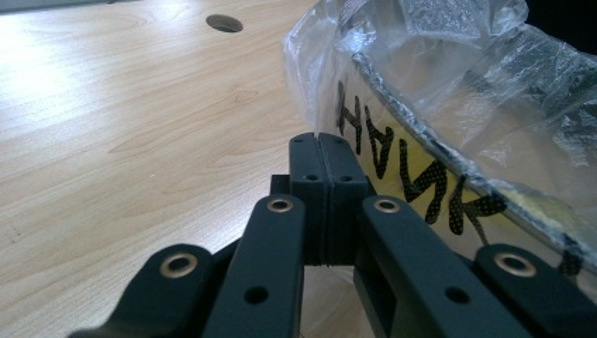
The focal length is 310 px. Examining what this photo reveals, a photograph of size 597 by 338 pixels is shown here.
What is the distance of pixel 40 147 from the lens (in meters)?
0.216

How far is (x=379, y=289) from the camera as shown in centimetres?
7.8

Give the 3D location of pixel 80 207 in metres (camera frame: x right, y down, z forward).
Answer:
(-0.140, 0.025, 0.196)

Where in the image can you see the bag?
[458,90]

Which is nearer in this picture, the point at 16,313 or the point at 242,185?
the point at 16,313

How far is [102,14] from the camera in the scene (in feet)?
1.131

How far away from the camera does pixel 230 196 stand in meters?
0.232

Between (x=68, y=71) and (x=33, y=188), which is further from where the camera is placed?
(x=68, y=71)

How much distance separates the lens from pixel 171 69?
31.4cm

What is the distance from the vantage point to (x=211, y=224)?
0.213 metres

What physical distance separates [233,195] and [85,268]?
101mm

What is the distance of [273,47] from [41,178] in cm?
29.4

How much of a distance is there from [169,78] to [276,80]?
4.49 inches

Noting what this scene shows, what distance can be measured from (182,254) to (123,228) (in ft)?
0.519

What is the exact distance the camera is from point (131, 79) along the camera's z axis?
288 millimetres

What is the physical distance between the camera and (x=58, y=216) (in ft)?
0.618

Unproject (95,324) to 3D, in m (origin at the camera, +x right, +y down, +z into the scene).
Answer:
(-0.106, 0.081, 0.158)
